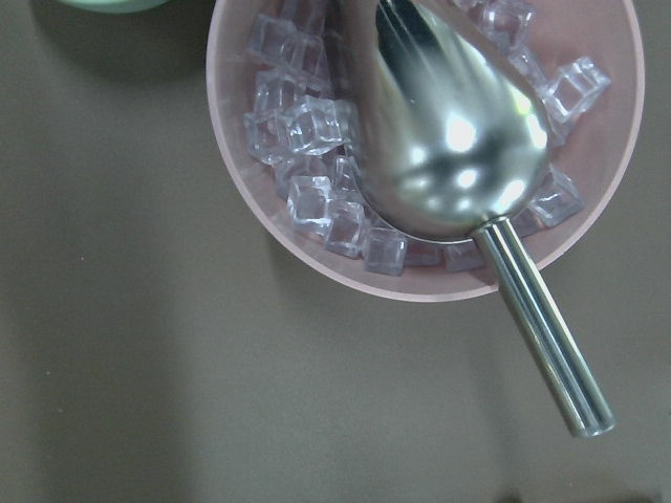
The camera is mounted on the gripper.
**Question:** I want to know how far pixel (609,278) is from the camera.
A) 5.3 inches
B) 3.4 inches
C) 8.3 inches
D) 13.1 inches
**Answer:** D) 13.1 inches

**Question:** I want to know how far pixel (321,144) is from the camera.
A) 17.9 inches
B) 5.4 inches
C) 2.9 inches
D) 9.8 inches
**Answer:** D) 9.8 inches

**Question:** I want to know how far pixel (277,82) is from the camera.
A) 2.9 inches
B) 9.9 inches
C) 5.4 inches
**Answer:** B) 9.9 inches

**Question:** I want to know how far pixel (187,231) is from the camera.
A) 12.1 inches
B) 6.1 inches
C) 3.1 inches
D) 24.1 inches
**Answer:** A) 12.1 inches

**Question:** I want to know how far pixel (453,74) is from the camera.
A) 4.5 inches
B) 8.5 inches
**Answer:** B) 8.5 inches

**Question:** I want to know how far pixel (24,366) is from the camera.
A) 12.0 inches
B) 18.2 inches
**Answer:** A) 12.0 inches

